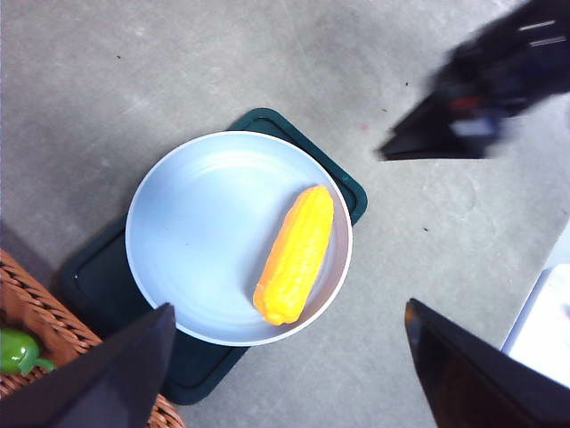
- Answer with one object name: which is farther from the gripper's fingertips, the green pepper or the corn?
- The green pepper
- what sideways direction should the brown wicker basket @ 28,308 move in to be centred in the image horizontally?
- Right
